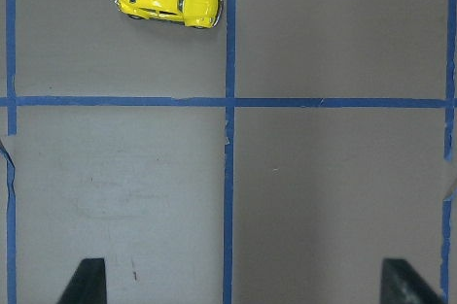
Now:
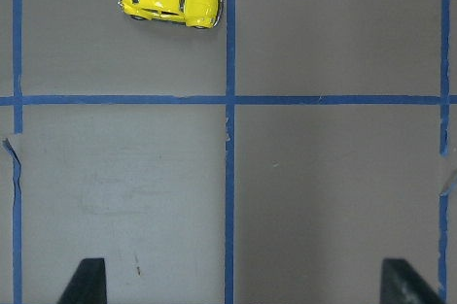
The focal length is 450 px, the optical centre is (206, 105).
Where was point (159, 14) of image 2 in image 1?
[158, 13]
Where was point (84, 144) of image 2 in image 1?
[79, 146]
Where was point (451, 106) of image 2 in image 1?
[456, 110]
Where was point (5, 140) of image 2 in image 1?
out of view
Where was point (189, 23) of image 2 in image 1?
[188, 23]
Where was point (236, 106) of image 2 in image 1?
[236, 108]
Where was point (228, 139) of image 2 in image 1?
[227, 142]
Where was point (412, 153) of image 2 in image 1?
[416, 158]
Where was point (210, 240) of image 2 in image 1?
[208, 245]
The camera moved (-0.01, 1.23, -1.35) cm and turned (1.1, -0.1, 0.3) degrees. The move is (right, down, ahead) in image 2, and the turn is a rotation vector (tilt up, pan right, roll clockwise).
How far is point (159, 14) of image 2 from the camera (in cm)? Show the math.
Same point in image 1: (158, 13)
Lens distortion: small
Corrected for the turn = (158, 13) rotated by (-1.1, 0.1, -0.3) degrees = (159, 22)
Disparity in y = 22 - 14 = 8 px, too small to triangulate
Depth ≈ 48.2 cm
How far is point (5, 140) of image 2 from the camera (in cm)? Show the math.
Same point in image 1: out of view, so can't triangulate
Depth ≈ 51.0 cm
